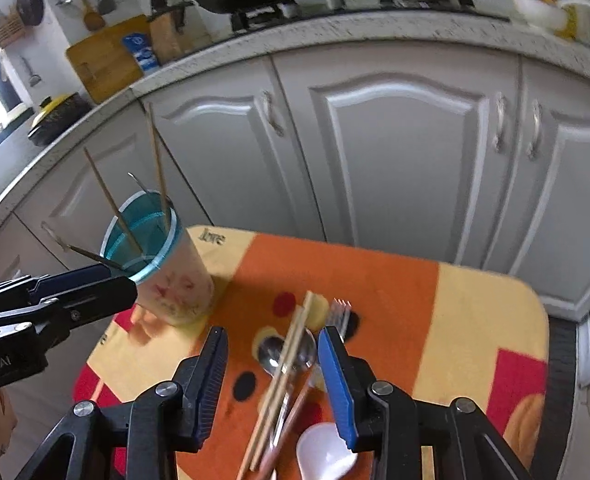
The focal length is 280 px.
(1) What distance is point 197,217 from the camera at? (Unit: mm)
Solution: about 979 mm
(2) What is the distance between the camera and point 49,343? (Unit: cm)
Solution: about 7 cm
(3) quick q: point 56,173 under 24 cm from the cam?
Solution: no
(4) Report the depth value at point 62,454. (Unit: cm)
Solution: about 4 cm
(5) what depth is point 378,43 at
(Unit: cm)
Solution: about 37 cm
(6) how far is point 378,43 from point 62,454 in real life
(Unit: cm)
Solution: about 54 cm
